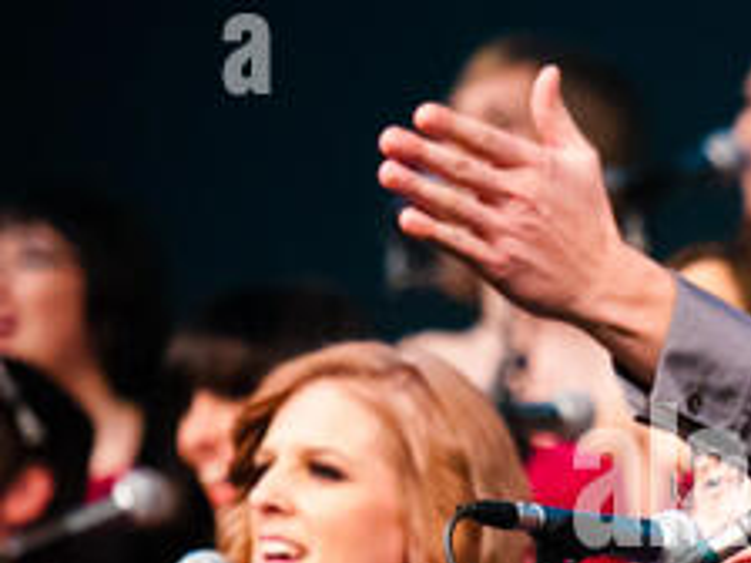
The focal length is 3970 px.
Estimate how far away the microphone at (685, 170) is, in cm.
834.8
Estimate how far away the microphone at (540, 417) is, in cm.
666.8
